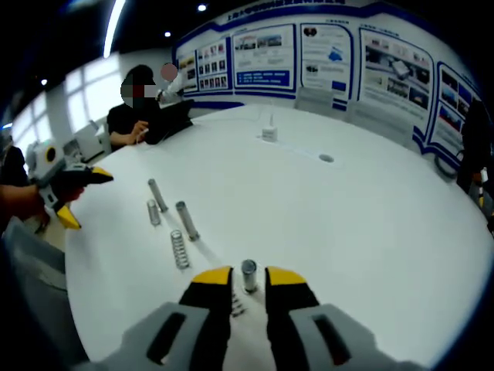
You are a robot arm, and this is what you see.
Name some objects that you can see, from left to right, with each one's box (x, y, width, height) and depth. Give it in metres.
- metal cylinder: [147, 199, 14, 27], 0.223 m
- metal cylinder: [148, 179, 20, 34], 0.202 m
- metal spring: [171, 230, 19, 40], 0.168 m
- metal cylinder: [176, 201, 24, 40], 0.164 m
- blue white wall poster: [178, 52, 20, 41], 2.826 m
- blue white wall poster: [197, 39, 33, 52], 2.368 m
- metal spring: [231, 291, 15, 27], 0.127 m
- metal cylinder: [242, 260, 15, 34], 0.109 m
- white power adapter: [262, 101, 15, 41], 0.417 m
- gray chair: [294, 87, 55, 35], 1.491 m

